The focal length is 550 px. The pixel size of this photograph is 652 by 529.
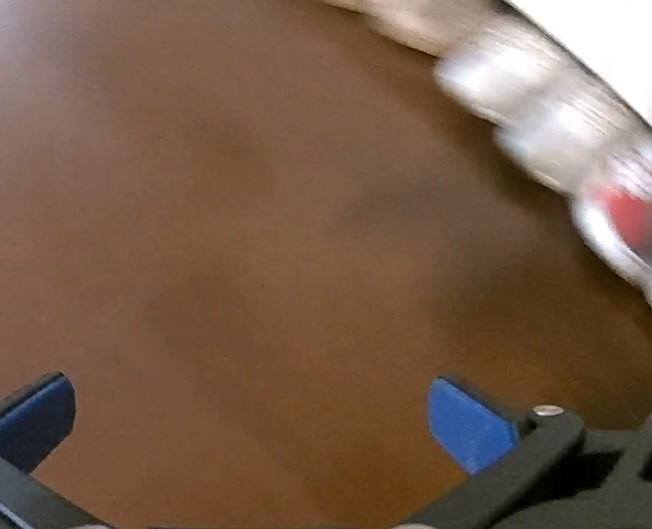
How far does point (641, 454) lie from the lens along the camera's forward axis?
0.265 ft

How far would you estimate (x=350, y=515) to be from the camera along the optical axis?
40.9 centimetres

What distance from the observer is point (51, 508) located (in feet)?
0.215

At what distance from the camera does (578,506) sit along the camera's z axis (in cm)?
6.6

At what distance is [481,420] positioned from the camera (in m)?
0.116

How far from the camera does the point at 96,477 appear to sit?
1.293 ft

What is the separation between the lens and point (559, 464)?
8.4cm

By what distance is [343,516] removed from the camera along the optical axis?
40.8 cm
